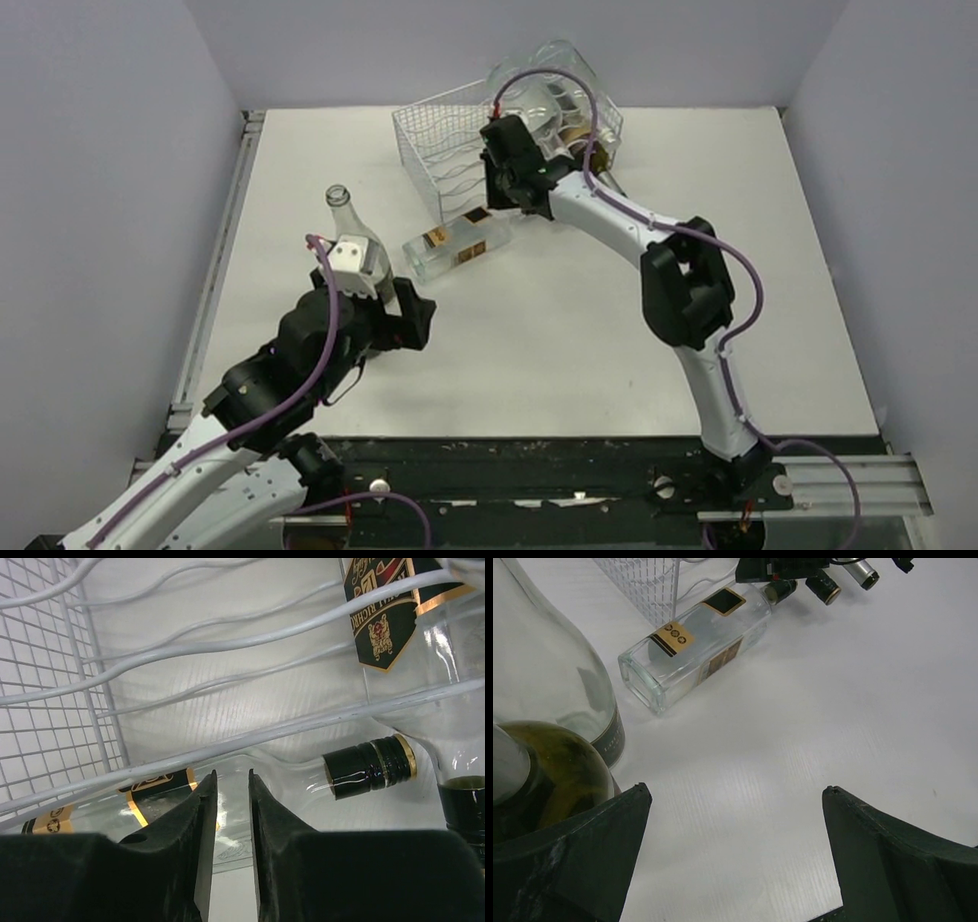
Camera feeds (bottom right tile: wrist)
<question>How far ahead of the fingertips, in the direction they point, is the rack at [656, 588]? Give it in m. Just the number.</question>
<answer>0.29</answer>
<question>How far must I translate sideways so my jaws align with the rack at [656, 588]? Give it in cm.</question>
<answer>10 left</answer>
